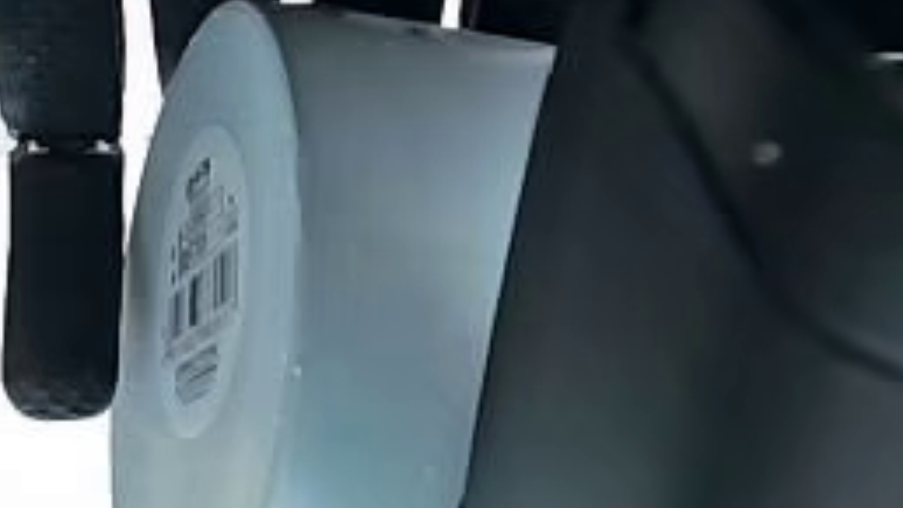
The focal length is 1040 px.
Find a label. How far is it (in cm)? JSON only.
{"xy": [201, 257], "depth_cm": 10.8}
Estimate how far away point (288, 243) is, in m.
0.085
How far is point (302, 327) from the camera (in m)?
0.081
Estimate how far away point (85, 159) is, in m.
0.142
